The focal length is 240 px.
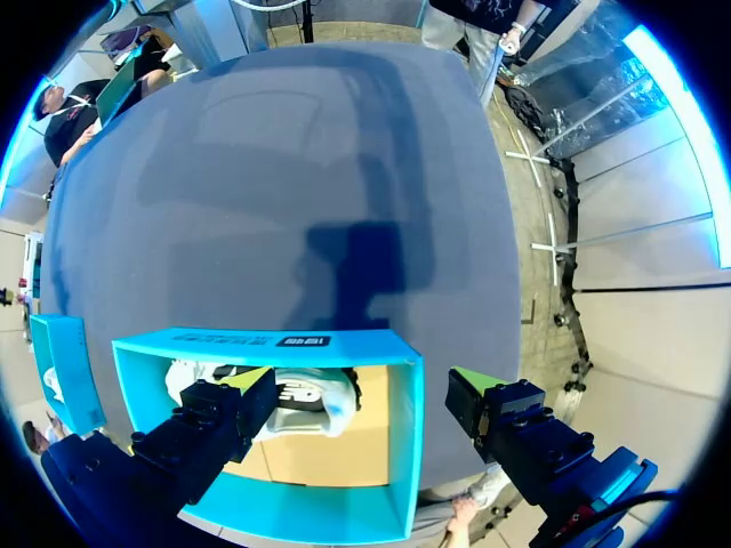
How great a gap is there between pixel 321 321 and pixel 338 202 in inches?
6.77

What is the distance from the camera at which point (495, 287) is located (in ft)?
1.15

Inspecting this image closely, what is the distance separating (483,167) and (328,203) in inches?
11.11

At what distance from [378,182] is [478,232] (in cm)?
17.6

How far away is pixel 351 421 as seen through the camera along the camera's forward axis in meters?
0.32

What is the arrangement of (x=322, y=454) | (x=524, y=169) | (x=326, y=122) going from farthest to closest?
1. (x=524, y=169)
2. (x=326, y=122)
3. (x=322, y=454)

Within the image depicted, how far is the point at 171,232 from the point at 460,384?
1.502ft

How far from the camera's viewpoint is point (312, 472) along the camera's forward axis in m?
0.31

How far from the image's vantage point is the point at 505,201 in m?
0.36

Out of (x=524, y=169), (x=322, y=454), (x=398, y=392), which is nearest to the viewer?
(x=398, y=392)

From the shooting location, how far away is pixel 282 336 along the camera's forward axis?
0.947 ft

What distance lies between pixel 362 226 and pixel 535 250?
1.34 metres

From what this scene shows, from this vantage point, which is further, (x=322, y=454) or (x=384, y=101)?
(x=384, y=101)

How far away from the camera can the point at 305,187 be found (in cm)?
33.8

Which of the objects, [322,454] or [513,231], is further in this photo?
[513,231]

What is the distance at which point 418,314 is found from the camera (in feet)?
1.11

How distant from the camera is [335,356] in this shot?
0.650 ft

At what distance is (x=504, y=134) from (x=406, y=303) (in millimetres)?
1608

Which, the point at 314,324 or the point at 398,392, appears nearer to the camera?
the point at 398,392

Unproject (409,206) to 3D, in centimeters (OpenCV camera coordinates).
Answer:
(6.8, -10.9, 34.7)

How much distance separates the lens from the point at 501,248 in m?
0.35

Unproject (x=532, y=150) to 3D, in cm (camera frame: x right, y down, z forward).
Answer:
(120.7, -92.2, 122.7)

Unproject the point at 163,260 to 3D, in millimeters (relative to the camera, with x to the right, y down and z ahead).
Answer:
(-349, -32, 315)
